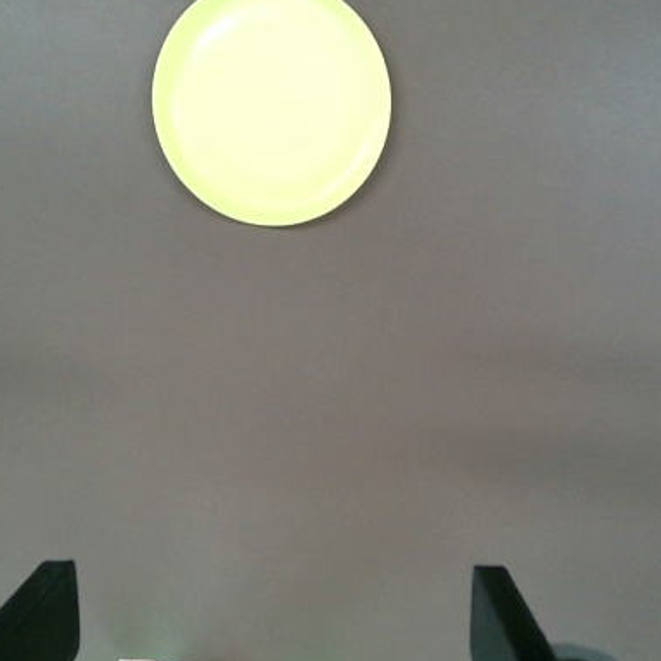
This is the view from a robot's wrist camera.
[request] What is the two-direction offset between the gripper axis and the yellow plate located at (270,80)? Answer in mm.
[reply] Left by 29 mm, up by 219 mm
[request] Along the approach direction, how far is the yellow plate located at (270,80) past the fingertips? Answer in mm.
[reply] 390 mm
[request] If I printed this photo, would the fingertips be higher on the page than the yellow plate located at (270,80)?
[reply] No
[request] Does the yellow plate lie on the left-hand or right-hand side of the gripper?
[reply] Left
